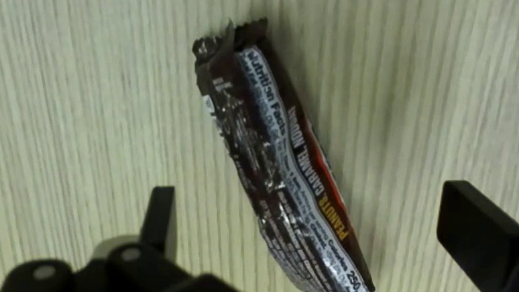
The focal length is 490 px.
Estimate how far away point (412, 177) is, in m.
0.201
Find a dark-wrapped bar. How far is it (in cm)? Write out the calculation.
Location: (279, 167)
Opposite edges: (243, 187), (323, 152)
Size in pixels = sqrt((323 - 243)^2 + (187 - 152)^2) = 87 px
Real size: about 3.5 cm
Depth = focal length * real size / size in pixels = 490 * 3.5 / 87 = 19.7 cm
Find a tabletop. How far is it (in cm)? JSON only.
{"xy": [17, 80], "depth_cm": 21.9}
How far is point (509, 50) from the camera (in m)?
0.176
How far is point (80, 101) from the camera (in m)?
0.217
